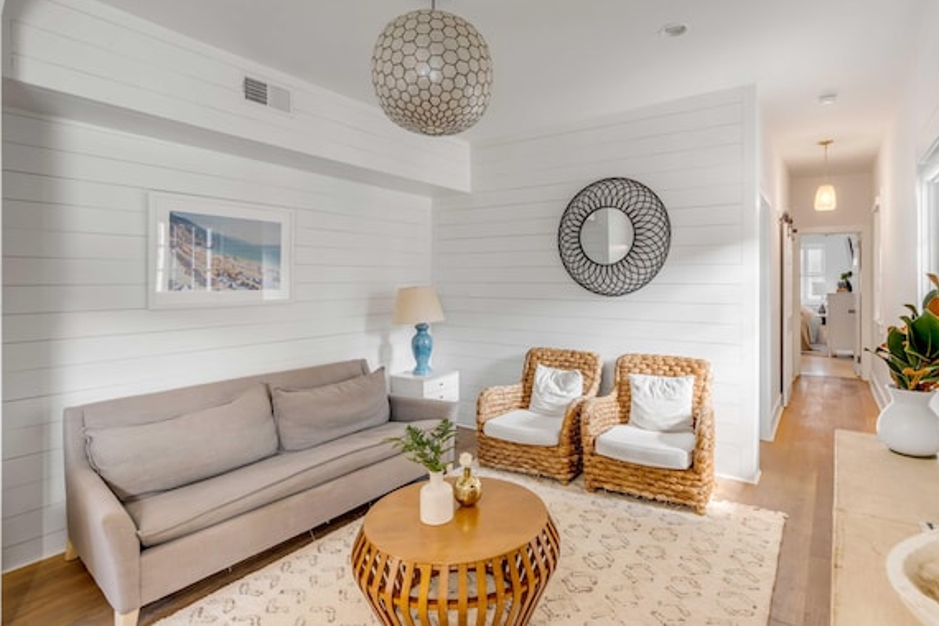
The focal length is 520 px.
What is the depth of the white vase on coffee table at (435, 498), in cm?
211.3
